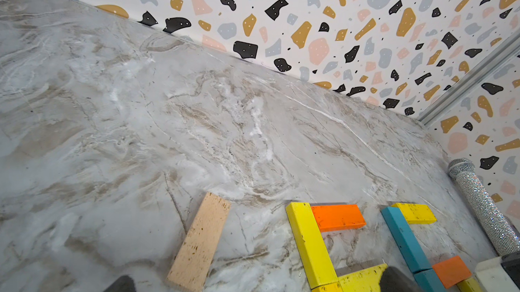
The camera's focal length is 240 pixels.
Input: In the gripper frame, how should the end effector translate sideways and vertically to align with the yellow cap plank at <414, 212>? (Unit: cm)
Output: Move 27.7cm right and 17.4cm down.
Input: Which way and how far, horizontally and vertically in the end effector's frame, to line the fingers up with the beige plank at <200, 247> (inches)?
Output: Move 1.7in left and 3.1in down.
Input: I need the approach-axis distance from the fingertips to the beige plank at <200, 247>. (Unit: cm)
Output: About 9.0cm, forward only.
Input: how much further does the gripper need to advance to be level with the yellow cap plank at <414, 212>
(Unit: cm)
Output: 24.6cm or so.
